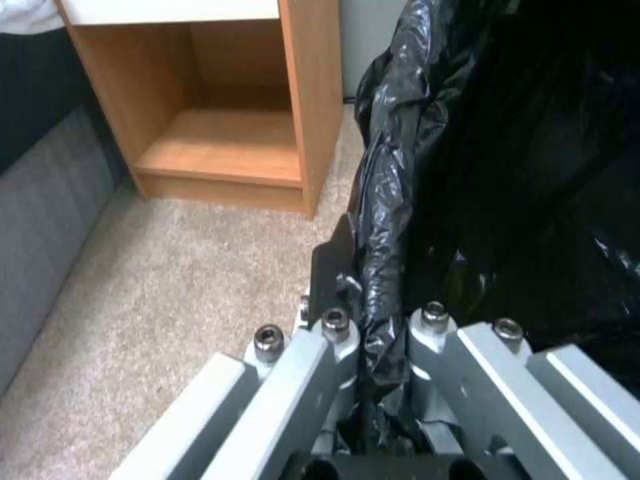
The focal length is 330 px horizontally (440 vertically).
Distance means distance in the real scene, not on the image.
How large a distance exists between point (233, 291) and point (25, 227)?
1.064 ft

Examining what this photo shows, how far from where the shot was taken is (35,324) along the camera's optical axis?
1.749 ft

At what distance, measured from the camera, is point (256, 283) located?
0.540m

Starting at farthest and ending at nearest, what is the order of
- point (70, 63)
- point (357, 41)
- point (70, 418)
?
point (357, 41) → point (70, 63) → point (70, 418)

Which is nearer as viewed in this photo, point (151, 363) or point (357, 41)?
point (151, 363)

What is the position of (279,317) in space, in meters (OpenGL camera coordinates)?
(-0.061, -0.087, -0.497)

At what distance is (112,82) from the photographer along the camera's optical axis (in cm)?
60.6

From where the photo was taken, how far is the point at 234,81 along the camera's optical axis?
85.2cm

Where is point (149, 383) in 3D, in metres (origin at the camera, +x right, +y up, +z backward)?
(-0.240, -0.152, -0.460)

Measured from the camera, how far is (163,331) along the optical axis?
0.509 metres

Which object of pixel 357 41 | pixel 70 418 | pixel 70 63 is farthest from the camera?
pixel 357 41

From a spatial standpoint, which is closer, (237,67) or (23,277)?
(23,277)

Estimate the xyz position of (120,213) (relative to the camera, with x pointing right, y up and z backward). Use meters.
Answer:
(-0.428, 0.045, -0.697)

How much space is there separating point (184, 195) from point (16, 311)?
12.10 inches

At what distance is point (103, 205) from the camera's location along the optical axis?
68.9cm

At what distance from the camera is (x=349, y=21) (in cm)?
77.6

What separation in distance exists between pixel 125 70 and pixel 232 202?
278 millimetres

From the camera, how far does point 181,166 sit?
66.0 cm

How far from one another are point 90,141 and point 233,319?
41.2 centimetres

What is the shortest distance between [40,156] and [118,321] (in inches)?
9.17

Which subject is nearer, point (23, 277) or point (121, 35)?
point (23, 277)

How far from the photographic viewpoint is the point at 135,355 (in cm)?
49.0

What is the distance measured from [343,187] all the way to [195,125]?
36.2cm
